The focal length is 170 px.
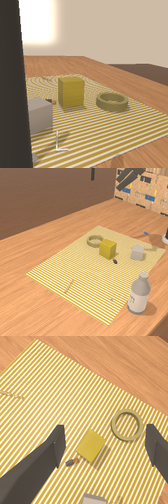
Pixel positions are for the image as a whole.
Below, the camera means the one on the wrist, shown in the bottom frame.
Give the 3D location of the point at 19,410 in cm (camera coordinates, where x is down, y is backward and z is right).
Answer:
(-3.2, -54.0, -18.5)

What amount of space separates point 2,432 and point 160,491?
0.478 meters

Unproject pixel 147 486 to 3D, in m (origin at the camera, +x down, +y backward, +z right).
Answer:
(0.187, -0.489, 0.184)

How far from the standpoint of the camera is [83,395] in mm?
549

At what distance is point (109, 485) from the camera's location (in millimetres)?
492

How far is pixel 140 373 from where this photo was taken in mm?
567

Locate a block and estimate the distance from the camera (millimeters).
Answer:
(90, 446), 438 millimeters

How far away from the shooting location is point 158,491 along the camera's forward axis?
48.6cm

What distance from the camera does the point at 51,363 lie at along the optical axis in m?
0.573

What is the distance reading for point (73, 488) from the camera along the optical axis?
1.617ft

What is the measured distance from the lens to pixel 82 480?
496 mm

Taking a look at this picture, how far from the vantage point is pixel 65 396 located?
54.8 cm

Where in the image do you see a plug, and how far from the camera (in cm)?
(71,462), 49.5 cm
